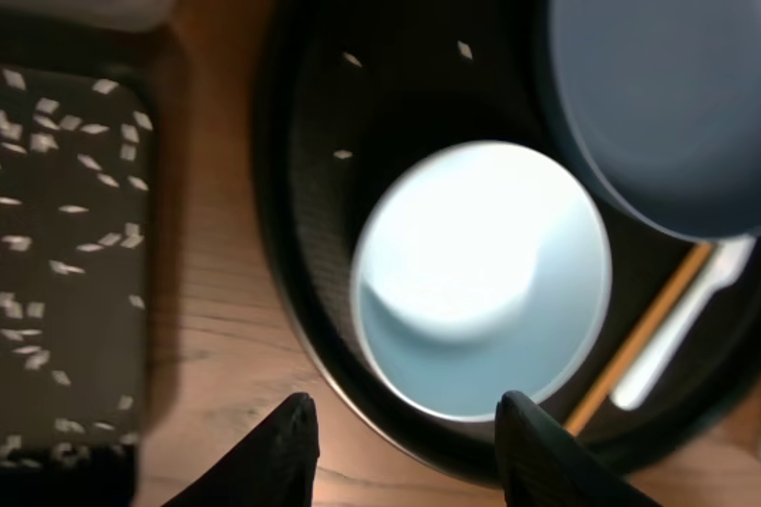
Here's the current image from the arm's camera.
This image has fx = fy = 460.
To center the gripper on the wooden chopstick located at (691, 266), go left or right? Answer: right
Robot, is the light blue cup located at (481, 272) under 9 centimeters from your finger tips? (yes/no) Answer: no
